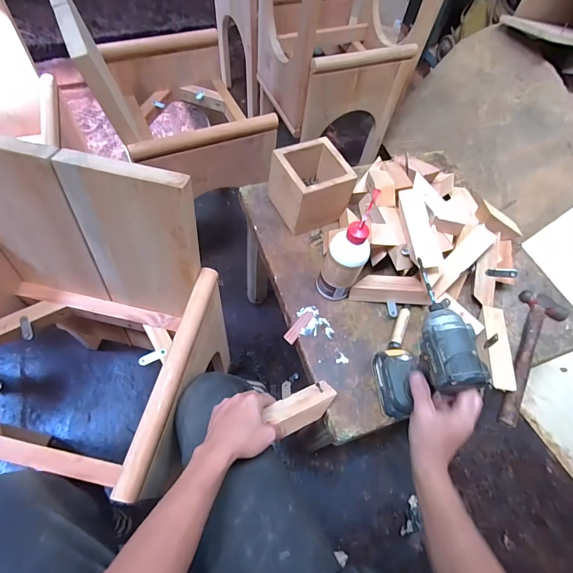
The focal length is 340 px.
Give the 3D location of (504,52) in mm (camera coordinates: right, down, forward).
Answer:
(869, -930, 1372)

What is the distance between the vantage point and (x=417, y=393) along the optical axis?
0.48m

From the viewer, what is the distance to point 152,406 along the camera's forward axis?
0.53m

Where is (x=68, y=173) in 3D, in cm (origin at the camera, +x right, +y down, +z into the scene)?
(-32.8, -17.0, 51.8)

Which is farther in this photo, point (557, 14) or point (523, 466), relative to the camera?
point (557, 14)

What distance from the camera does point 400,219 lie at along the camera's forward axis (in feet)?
2.27

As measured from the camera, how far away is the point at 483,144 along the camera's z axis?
133.0 centimetres

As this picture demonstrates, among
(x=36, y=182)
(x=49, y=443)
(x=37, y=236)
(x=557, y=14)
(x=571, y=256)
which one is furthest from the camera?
(x=557, y=14)

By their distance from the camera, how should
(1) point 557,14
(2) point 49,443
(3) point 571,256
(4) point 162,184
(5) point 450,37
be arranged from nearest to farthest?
1. (4) point 162,184
2. (2) point 49,443
3. (3) point 571,256
4. (1) point 557,14
5. (5) point 450,37

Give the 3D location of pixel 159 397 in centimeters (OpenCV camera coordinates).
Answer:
(-19.7, 17.3, 53.6)

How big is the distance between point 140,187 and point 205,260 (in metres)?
0.91

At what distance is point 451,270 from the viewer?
69.8cm

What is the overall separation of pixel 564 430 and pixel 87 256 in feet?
4.84

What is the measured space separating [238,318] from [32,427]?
0.70 meters

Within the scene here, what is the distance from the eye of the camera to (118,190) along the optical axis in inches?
20.38

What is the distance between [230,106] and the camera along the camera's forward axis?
1.20m

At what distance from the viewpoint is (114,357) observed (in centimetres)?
116.1

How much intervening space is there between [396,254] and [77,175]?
568 mm

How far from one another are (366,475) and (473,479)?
34.3 cm

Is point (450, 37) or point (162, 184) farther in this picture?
point (450, 37)

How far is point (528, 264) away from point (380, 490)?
0.75 m

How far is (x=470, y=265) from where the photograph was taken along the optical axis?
0.69 meters

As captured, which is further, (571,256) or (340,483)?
(571,256)
